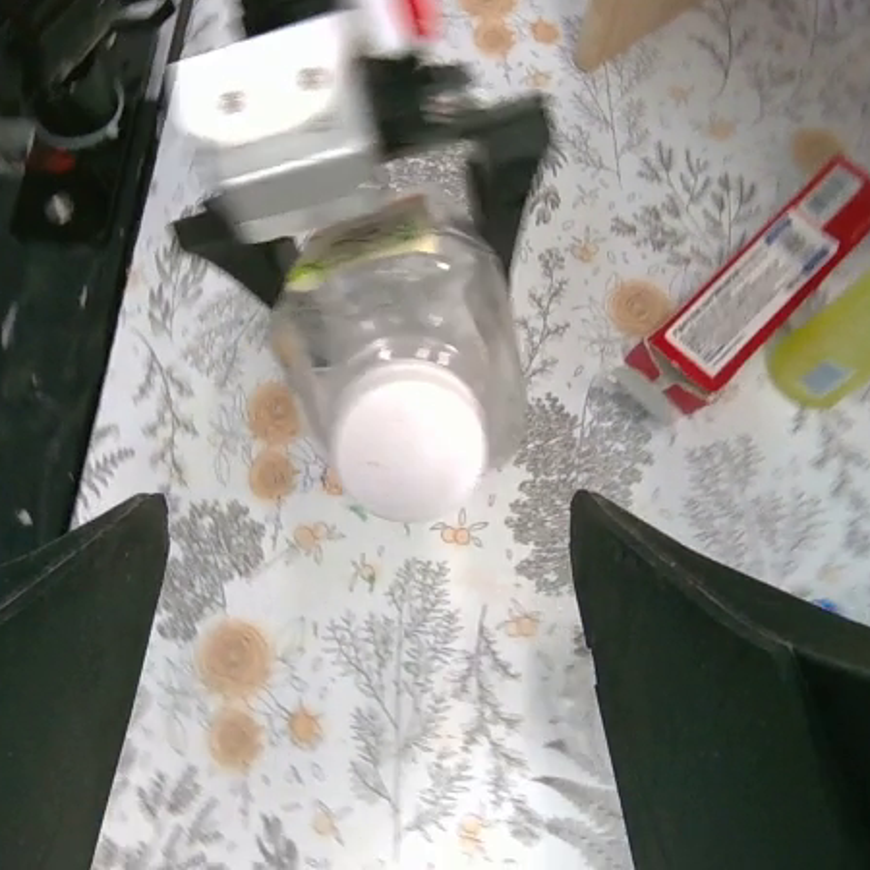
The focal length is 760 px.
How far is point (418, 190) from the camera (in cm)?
51.5
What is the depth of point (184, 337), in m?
0.488
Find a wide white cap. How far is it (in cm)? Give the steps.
Position in the image: (408, 445)
Opposite edges: (408, 362), (408, 521)
Apparent size = 521 - 362 = 159 px
Actual size ≈ 4.1 cm
Depth = focal length · actual size / apparent size = 760 · 4.1 / 159 = 19.6 cm
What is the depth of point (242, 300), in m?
0.495
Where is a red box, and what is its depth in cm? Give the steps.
Position in the image: (675, 372)
Opposite edges: (730, 260), (787, 317)
Apparent size = √((787 - 730)² + (317 - 260)²) = 81 px
Actual size ≈ 4.7 cm
Depth = focal length · actual size / apparent size = 760 · 4.7 / 81 = 44.1 cm
